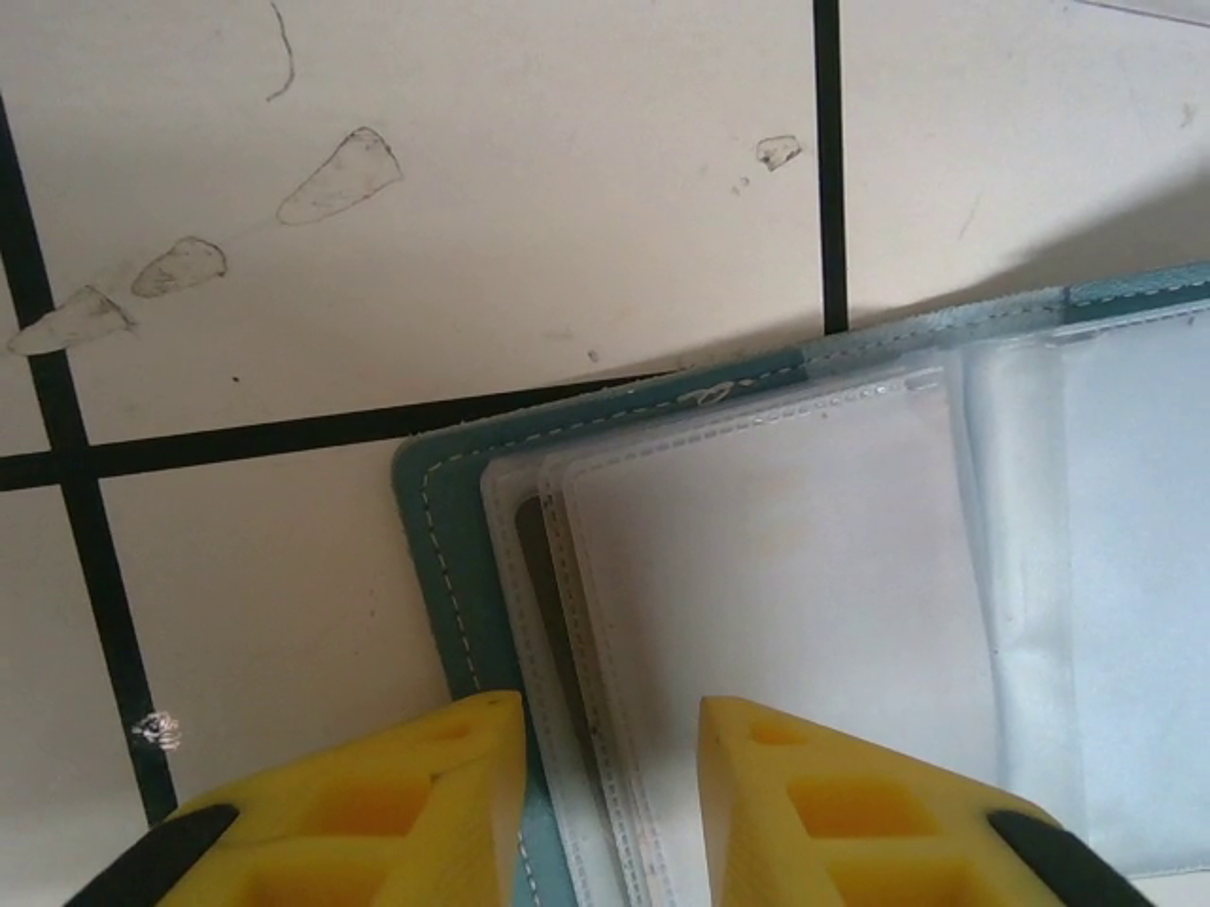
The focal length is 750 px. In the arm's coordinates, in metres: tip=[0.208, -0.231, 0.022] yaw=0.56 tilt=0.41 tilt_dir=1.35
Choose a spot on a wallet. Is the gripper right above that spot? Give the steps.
Wallet: pixel (917, 533)
Going straight down, the gripper lands at: (596, 703)
Error right in the image ≈ 0.047 m
Error up in the image ≈ 0.020 m
Image right, in the arm's axes = (cos(yaw), sin(yaw)) = (cos(0.56), sin(0.56)) = (0.847, 0.531)
Image up, in the arm's axes = (-sin(yaw), cos(yaw)) = (-0.531, 0.847)
Move = error right · image right + error up · image up = 0.047 · (0.847, 0.531) + 0.020 · (-0.531, 0.847) = (0.029, 0.042) m
Goal = tip + move = (0.208, -0.231) + (0.029, 0.042) = (0.237, -0.189) m
Distance to move = √(0.029² + 0.042²) = 0.051 m
Lined up (within 0.02 m)? 0.051 ≥ 0.02, so no
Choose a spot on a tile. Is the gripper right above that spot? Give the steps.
Tile: pixel (278, 605)
Going straight down, the gripper lands at: (596, 703)
Error right in the image ≈ -0.040 m
Error up in the image ≈ 0.015 m
Image right, in the arm's axes = (cos(yaw), sin(yaw)) = (cos(0.56), sin(0.56)) = (0.847, 0.531)
Image up, in the arm's axes = (-sin(yaw), cos(yaw)) = (-0.531, 0.847)
Move = error right · image right + error up · image up = -0.040 · (0.847, 0.531) + 0.015 · (-0.531, 0.847) = (-0.042, -0.009) m
Goal = tip + move = (0.208, -0.231) + (-0.042, -0.009) = (0.166, -0.240) m
Distance to move = √((-0.042)² + (-0.009)²) = 0.043 m
Lined up (within 0.02 m)? 0.043 ≥ 0.02, so no
